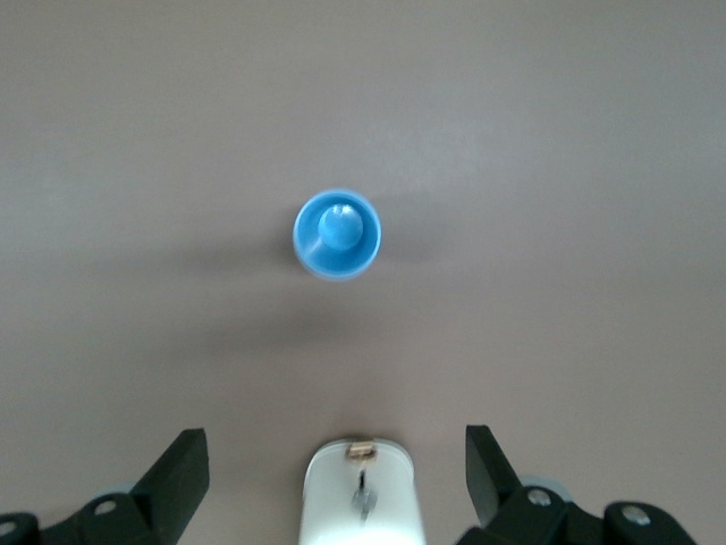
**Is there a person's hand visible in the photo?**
No, there is not.

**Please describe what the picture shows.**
The picture shows a small round blue cup-like object on a plain greyish surface, with two black gripper fingers and a rounded white part at the bottom edge.

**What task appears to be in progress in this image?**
Possibly reaching for a small item.

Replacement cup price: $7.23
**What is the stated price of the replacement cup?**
The stated price of the replacement cup is $7.23.

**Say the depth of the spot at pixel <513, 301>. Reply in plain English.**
From the viewpoint of this photo, the spot at pixel <513, 301> is 53.2cm away.

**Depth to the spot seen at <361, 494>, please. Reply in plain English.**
The spot seen at <361, 494> sits 46.7cm from the camera.

